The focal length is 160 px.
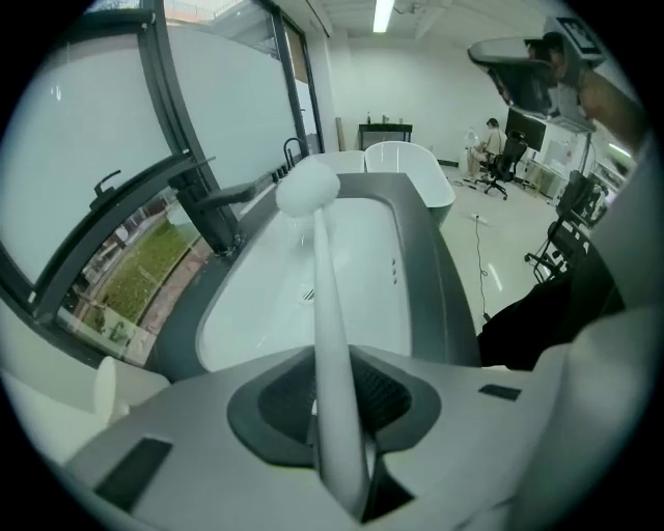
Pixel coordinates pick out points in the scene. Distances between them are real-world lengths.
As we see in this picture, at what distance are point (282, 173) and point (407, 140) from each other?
353.5 centimetres

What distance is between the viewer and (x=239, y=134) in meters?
1.023

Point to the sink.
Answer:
(260, 312)

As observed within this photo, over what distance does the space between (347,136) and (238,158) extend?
341.5 centimetres

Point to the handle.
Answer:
(330,343)

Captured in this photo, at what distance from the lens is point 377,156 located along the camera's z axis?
1.652m

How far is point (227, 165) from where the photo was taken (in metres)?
1.004

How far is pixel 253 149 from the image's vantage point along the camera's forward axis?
1252mm

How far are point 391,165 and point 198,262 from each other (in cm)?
220.6

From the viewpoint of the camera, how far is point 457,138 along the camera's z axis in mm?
2700

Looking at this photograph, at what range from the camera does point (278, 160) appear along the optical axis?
1720 mm

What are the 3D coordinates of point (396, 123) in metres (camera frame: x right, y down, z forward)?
(1.552, -3.397, 2.872)

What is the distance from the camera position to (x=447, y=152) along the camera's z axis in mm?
3040

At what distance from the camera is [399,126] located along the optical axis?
2.867 meters

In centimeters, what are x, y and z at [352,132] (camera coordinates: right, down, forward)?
(49.1, -331.5, 323.0)
